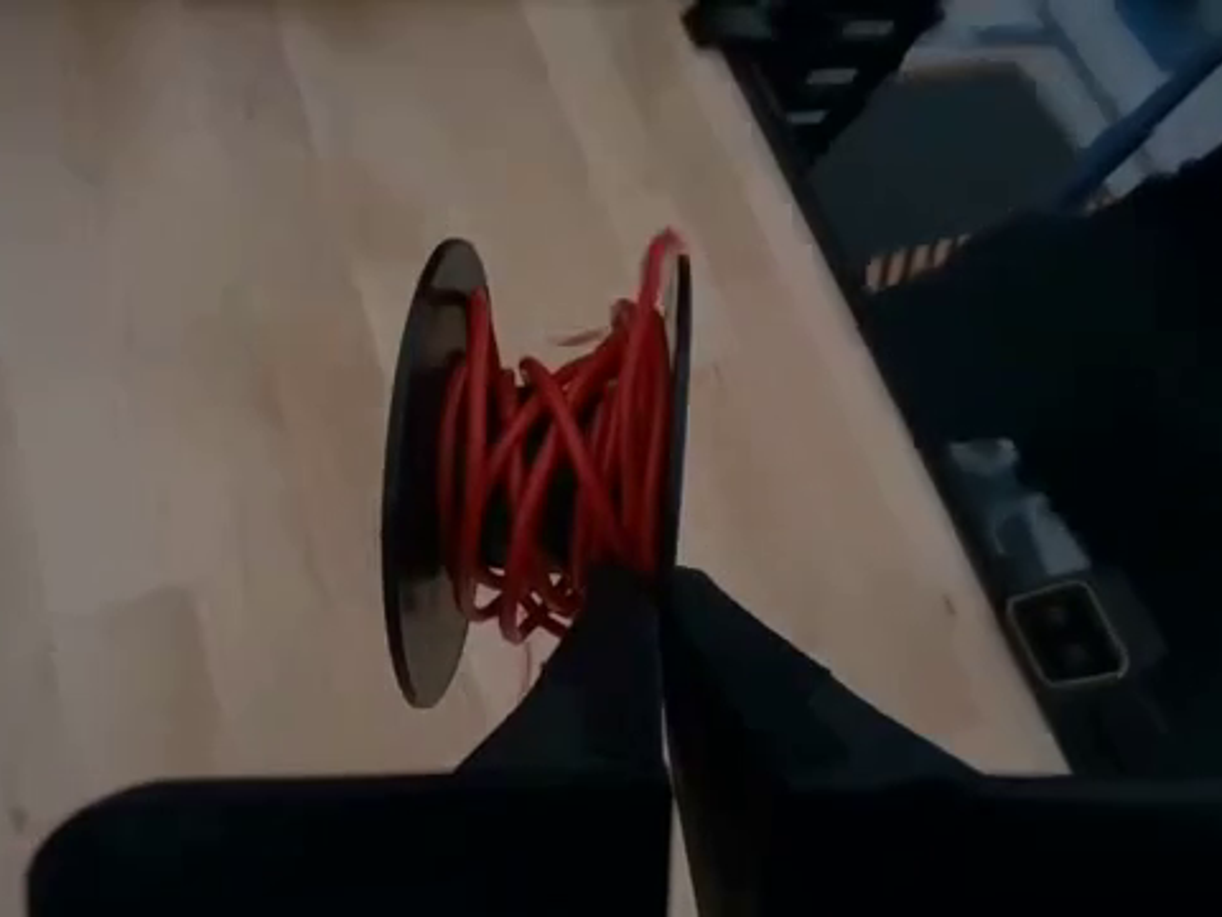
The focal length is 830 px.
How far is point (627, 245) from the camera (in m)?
0.407
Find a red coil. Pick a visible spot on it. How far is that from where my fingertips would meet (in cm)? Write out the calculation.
Where the fingertips would meet: at (669, 609), depth ≈ 11.0 cm
Red coil: at (596, 406), depth ≈ 11.5 cm
Forward = object depth - fingertip depth = 11.5 - 11.0 = 0.5 cm
Right of the fingertips ≈ -1.0 cm
Down from the fingertips ≈ -2.7 cm
Distance = √(forward² + right² + down²) = √(0.5² + (-1.0)² + (-2.7)²) = 2.9 cm
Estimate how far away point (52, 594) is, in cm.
26.9
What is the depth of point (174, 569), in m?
0.284
